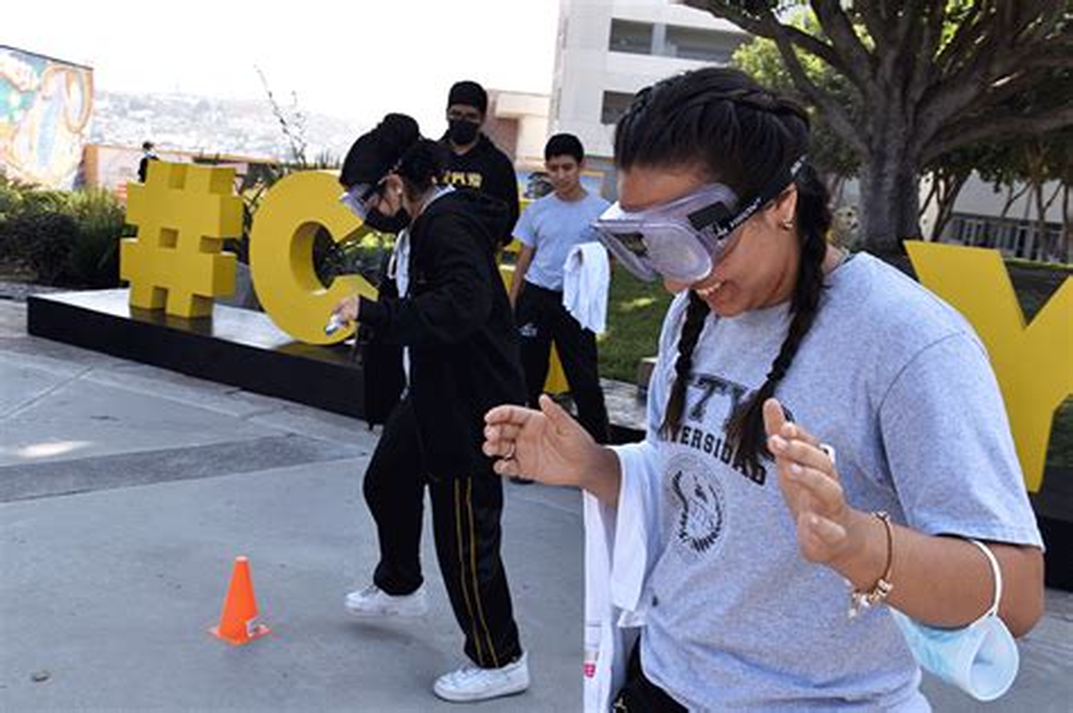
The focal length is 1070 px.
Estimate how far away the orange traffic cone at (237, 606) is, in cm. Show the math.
Opposite edges: (237, 556), (259, 637)
Actual size ≈ 30.5 cm
Size in pixels = √((259 − 237)² + (637 − 556)²) = 84 px
Distance from the camera = focal length × actual size ÷ size in pixels = 1070 × 30.5 ÷ 84 = 388.5 cm
